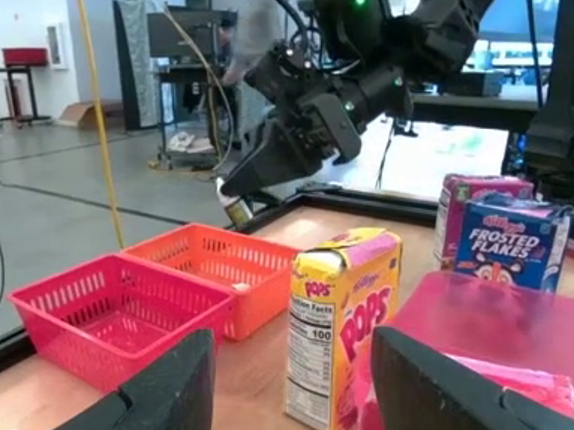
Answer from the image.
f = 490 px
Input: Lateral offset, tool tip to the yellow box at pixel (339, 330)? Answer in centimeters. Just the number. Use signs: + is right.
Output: 4.4
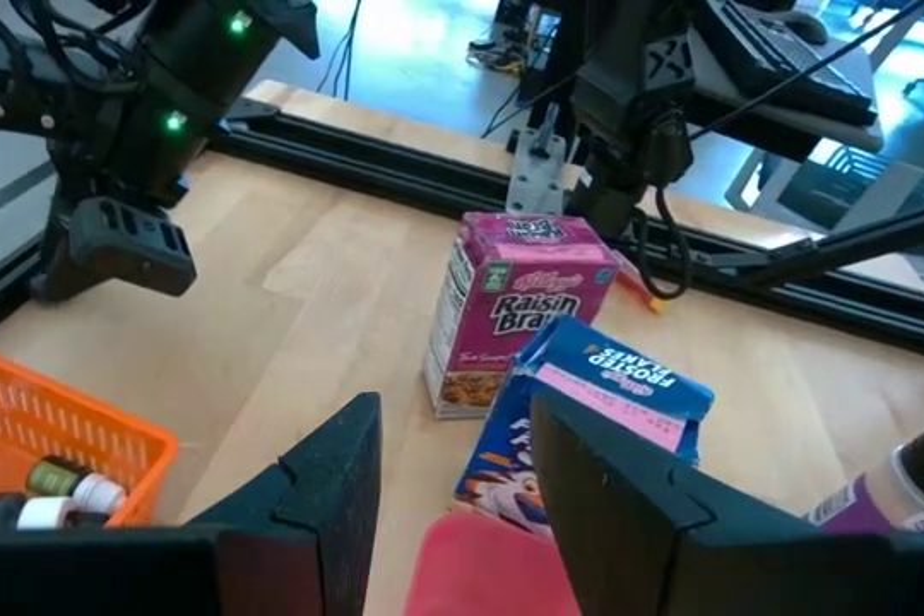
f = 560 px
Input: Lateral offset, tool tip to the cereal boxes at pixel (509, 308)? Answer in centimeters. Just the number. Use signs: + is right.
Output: 4.3
